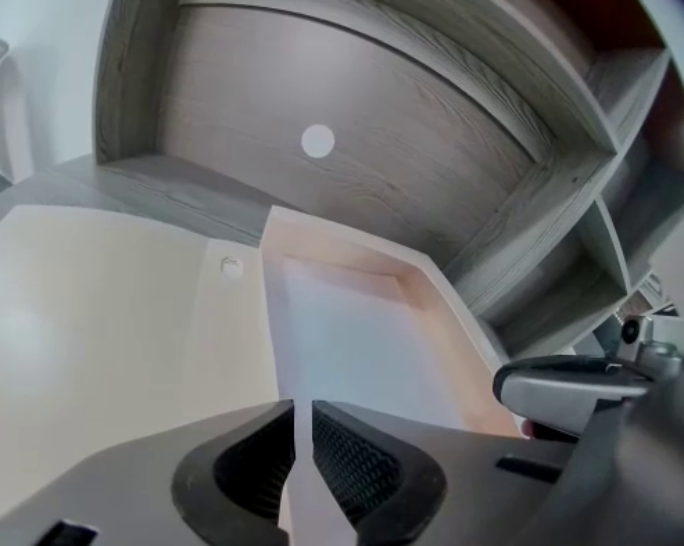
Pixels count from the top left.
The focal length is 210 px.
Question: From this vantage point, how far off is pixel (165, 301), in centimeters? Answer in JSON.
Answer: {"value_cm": 12.2}

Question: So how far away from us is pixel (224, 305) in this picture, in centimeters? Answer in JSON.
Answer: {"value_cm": 15.0}

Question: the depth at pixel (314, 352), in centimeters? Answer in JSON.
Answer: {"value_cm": 16.7}

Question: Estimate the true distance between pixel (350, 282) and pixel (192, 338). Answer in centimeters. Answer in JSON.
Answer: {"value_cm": 18.4}

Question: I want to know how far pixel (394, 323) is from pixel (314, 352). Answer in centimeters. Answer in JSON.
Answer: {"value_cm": 11.4}

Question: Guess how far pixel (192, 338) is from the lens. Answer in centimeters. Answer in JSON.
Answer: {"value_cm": 11.7}

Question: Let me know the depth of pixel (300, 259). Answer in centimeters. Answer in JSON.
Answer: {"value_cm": 24.2}

